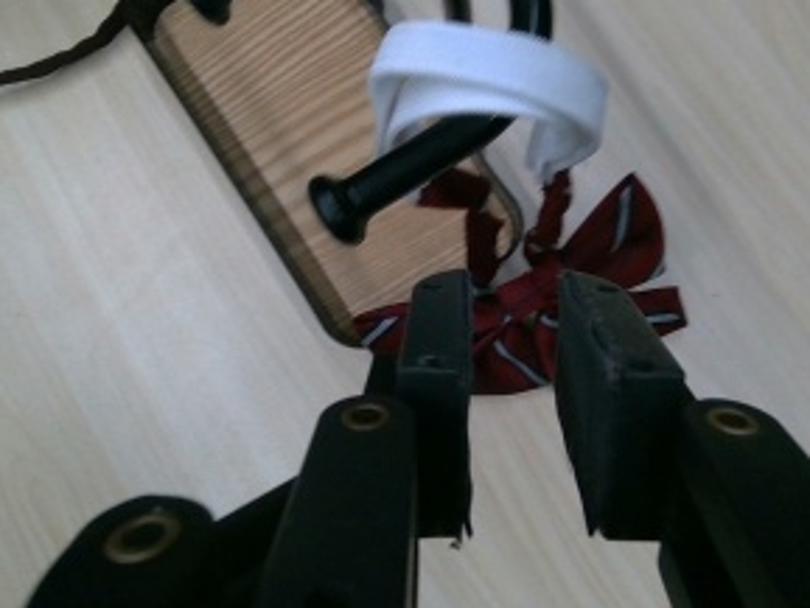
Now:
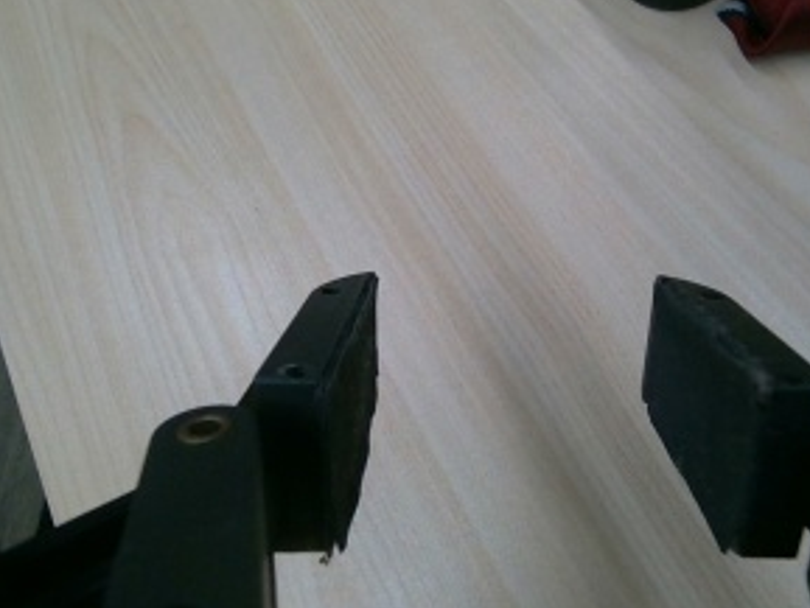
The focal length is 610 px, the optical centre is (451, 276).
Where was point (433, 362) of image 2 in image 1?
hidden
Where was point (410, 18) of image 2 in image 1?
[192, 329]
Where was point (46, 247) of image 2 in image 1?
out of view
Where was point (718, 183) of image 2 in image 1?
hidden
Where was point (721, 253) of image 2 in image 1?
hidden
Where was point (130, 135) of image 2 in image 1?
out of view
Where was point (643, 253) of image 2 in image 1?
hidden
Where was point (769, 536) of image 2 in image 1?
on the gripper
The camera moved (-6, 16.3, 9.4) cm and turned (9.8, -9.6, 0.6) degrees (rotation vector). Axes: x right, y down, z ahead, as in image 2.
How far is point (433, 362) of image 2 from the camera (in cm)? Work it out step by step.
In image 1: hidden, so can't triangulate
Depth by eye: about 16.9 cm
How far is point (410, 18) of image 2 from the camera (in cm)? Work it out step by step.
In image 1: (192, 329)
Lens distortion: small
Corrected for the turn = (192, 329) rotated by (-9.8, 9.6, -0.6) degrees = (301, 433)
Shift in y = 433 - 18 = 415 px
Pixels from centre = 433 - 276 = 157 px
Depth = (focal length * move down - pixels from centre * move ahead) / shift = (610 * 16.3 - 157 * 9.4) / 415 = (9943 - 1475.8) / 415 = 8467.2 / 415 = 20.4 cm
